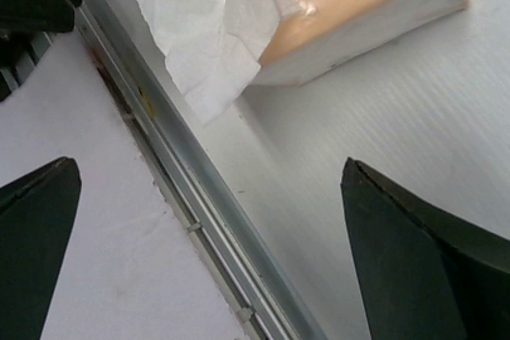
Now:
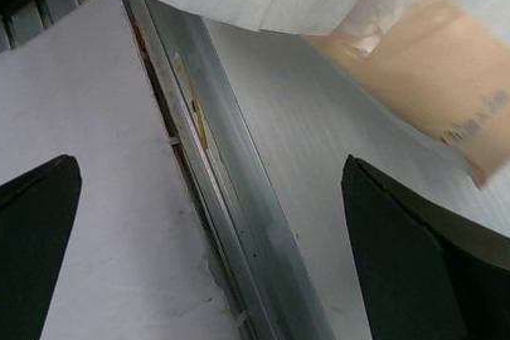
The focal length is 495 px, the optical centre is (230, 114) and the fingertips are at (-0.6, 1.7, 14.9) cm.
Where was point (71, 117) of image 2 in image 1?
[62, 120]
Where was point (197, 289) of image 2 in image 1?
[155, 207]
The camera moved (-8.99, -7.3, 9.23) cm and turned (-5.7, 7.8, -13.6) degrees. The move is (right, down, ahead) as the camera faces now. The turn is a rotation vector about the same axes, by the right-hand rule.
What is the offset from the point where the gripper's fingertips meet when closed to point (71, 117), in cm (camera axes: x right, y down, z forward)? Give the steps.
In image 1: (62, 120)
Lens distortion: small
Without the rotation = (62, 120) rotated by (5.7, -7.8, 13.6) degrees = (-9, 19)
Disparity in y = 19 - 117 = -98 px
Pixels from centre = 19 - 114 = -95 px
Depth = (focal length · move down - pixels from centre · move ahead) / disparity = (495 · (-7.3) - (-95) · 9.23) / (-98) = (-3613.5 - (-876.85)) / (-98) = -2736.65 / (-98) = 27.9 cm
Right of the camera = (x - centre x) · depth / focal length = (71 - 230) · 27.9 / 495 = -9.0 cm
Down from the camera = (y - centre y) · depth / focal length = (117 - 114) · 27.9 / 495 = 0.2 cm
Offset = (right, down, depth) - fingertips = (-9.0, 0.2, 27.9) - (-0.6, 1.7, 14.9) = (-8.4, -1.5, 13.0) cm
Would the fingertips close on that exact spot? no
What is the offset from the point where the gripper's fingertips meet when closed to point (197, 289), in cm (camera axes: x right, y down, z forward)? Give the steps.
In image 1: (155, 207)
Lens distortion: small
Without the rotation = (155, 207) rotated by (5.7, -7.8, 13.6) degrees = (71, 131)
Disparity in y = 131 - 289 = -158 px
Pixels from centre = 131 - 114 = 17 px
Depth = (focal length · move down - pixels from centre · move ahead) / disparity = (495 · (-7.3) - 17 · 9.23) / (-158) = (-3613.5 - 156.91) / (-158) = -3770.41 / (-158) = 23.9 cm
Right of the camera = (x - centre x) · depth / focal length = (197 - 230) · 23.9 / 495 = -1.6 cm
Down from the camera = (y - centre y) · depth / focal length = (289 - 114) · 23.9 / 495 = 8.4 cm
Offset = (right, down, depth) - fingertips = (-1.6, 8.4, 23.9) - (-0.6, 1.7, 14.9) = (-1.0, 6.7, 9.0) cm
Would the fingertips close on that exact spot? no
